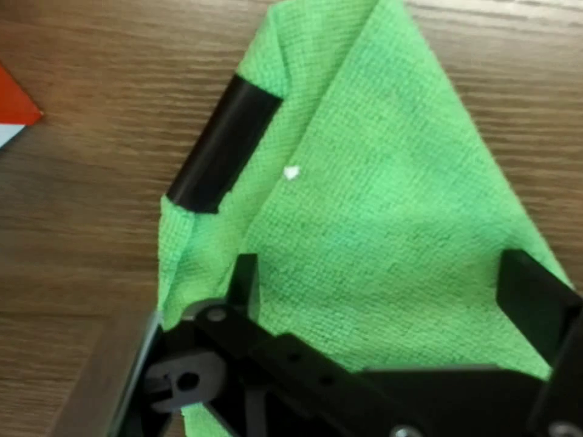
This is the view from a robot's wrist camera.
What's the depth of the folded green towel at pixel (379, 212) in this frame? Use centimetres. 16.2 cm
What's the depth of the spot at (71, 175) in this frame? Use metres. 0.181 m
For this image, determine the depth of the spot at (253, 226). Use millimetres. 166 mm
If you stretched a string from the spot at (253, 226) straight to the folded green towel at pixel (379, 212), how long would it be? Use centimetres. 4.7 cm
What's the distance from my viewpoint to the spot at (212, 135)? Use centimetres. 15.4 cm
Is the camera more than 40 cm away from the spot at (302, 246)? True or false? False
